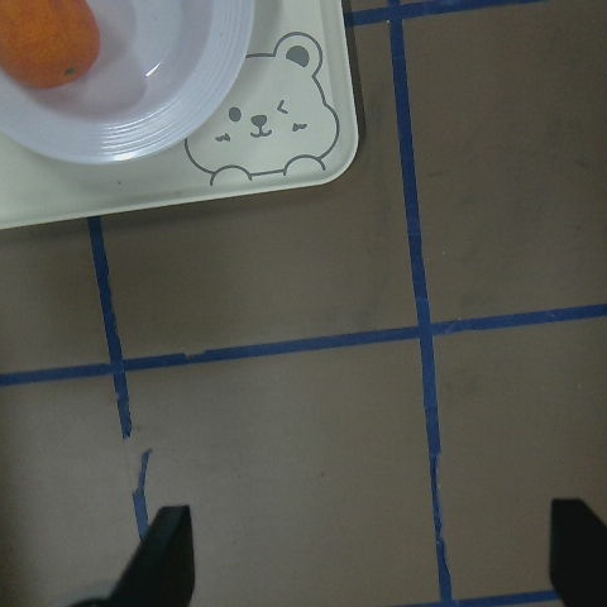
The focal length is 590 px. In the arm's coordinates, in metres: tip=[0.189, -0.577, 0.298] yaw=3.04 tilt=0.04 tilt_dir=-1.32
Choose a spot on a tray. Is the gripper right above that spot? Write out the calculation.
Tray: pixel (283, 132)
Spot straight below the gripper: (345, 348)
Offset right in the image ≈ -0.043 m
Offset up in the image ≈ 0.164 m
Image right, in the arm's axes = (cos(yaw), sin(yaw)) = (cos(3.04), sin(3.04)) = (-0.995, 0.101)
Image up, in the arm's axes = (-sin(yaw), cos(yaw)) = (-0.101, -0.995)
Move = offset right × image right + offset up × image up = -0.043 × (-0.995, 0.101) + 0.164 × (-0.101, -0.995) = (0.026, -0.168) m
Goal = tip + move = (0.189, -0.577) + (0.026, -0.168) = (0.215, -0.745) m
Length of the move = √(0.026² + (-0.168)²) = 0.170 m
Lined up (within 0.02 m)? 0.170 ≥ 0.02, so no
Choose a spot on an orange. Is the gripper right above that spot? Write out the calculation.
Orange: pixel (41, 41)
Spot straight below the gripper: (345, 348)
Offset right in the image ≈ -0.194 m
Offset up in the image ≈ 0.215 m
Image right, in the arm's axes = (cos(yaw), sin(yaw)) = (cos(3.04), sin(3.04)) = (-0.995, 0.101)
Image up, in the arm's axes = (-sin(yaw), cos(yaw)) = (-0.101, -0.995)
Move = offset right × image right + offset up × image up = -0.194 × (-0.995, 0.101) + 0.215 × (-0.101, -0.995) = (0.171, -0.234) m
Goal = tip + move = (0.189, -0.577) + (0.171, -0.234) = (0.360, -0.811) m
Length of the move = √(0.171² + (-0.234)²) = 0.290 m
Lined up (within 0.02 m)? 0.290 ≥ 0.02, so no
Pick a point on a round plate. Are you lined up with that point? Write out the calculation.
Round plate: pixel (167, 66)
Spot straight below the gripper: (345, 348)
Offset right in the image ≈ -0.126 m
Offset up in the image ≈ 0.214 m
Image right, in the arm's axes = (cos(yaw), sin(yaw)) = (cos(3.04), sin(3.04)) = (-0.995, 0.101)
Image up, in the arm's axes = (-sin(yaw), cos(yaw)) = (-0.101, -0.995)
Move = offset right × image right + offset up × image up = -0.126 × (-0.995, 0.101) + 0.214 × (-0.101, -0.995) = (0.104, -0.226) m
Goal = tip + move = (0.189, -0.577) + (0.104, -0.226) = (0.293, -0.803) m
Length of the move = √(0.104² + (-0.226)²) = 0.249 m
Lined up (within 0.02 m)? 0.249 ≥ 0.02, so no
